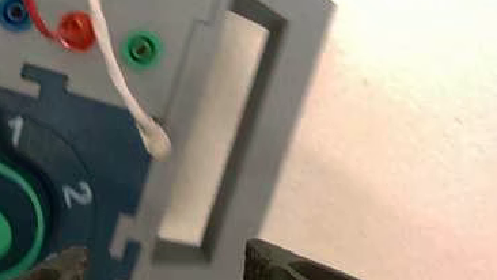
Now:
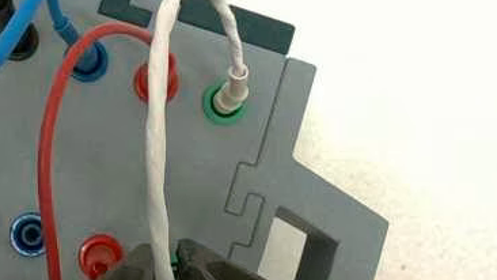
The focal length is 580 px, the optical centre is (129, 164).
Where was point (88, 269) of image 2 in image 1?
[68, 40]
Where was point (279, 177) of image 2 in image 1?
out of view
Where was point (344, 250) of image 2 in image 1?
[294, 30]
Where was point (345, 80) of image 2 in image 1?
out of view
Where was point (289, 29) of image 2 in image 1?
out of view
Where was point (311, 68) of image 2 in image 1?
out of view
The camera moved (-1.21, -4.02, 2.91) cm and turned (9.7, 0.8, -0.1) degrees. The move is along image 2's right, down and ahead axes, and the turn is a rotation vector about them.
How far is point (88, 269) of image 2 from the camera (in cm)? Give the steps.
In image 1: (68, 40)
Lens distortion: small
With the camera's turn undone = (68, 40) rotated by (-9.7, -0.8, 0.1) degrees = (61, 140)
Disparity in y = 140 - 269 = -129 px
Pixels from centre = 140 - 164 = -24 px
Depth = (focal length * move down - pixels from centre * move ahead) / disparity = (580 * (-4.02) - (-24) * 2.91) / (-129) = (-2331.6 - (-69.84)) / (-129) = -2261.76 / (-129) = 17.5 cm
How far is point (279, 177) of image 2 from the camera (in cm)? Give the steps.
In image 1: out of view, so can't triangulate
Estimated depth ≈ 18.2 cm
